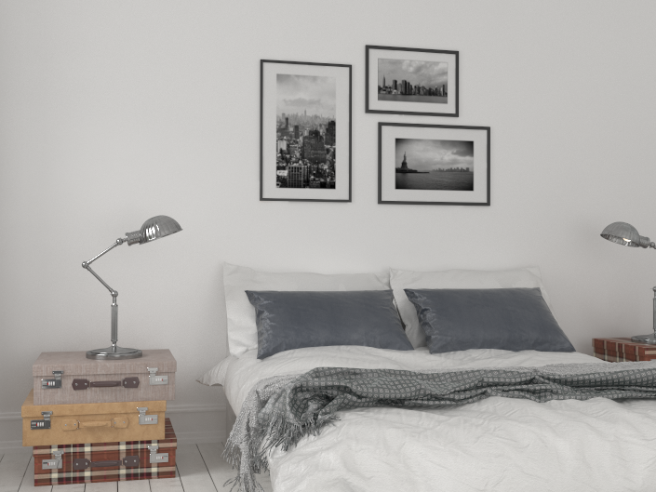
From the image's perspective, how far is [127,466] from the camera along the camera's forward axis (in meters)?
3.83

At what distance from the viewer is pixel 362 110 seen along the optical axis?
489 centimetres

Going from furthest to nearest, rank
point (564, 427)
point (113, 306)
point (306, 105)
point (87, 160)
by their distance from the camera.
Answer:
1. point (306, 105)
2. point (87, 160)
3. point (113, 306)
4. point (564, 427)

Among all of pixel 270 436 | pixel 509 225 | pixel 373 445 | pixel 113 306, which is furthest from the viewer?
pixel 509 225

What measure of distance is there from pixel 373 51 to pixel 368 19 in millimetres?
197

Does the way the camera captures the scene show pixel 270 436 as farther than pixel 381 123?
No

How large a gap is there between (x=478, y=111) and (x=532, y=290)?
3.85 ft

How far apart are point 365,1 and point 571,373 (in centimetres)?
259

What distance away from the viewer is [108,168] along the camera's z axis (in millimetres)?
4510

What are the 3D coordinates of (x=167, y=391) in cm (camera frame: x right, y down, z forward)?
(-76, 68, 388)

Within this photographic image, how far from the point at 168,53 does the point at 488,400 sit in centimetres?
272

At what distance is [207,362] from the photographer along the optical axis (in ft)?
15.2

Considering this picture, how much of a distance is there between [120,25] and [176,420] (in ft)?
7.26

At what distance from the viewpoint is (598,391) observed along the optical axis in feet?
10.4

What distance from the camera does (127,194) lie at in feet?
14.9

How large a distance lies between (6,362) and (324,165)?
2.06 metres

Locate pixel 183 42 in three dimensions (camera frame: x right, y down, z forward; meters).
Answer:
(-0.81, -1.14, 4.62)

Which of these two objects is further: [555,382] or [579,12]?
[579,12]

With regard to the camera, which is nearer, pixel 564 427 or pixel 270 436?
pixel 564 427

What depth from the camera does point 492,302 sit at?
4.48m

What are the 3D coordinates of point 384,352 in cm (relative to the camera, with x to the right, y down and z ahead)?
(28, 53, 407)

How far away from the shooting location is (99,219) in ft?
14.8

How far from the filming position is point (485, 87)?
5088 millimetres
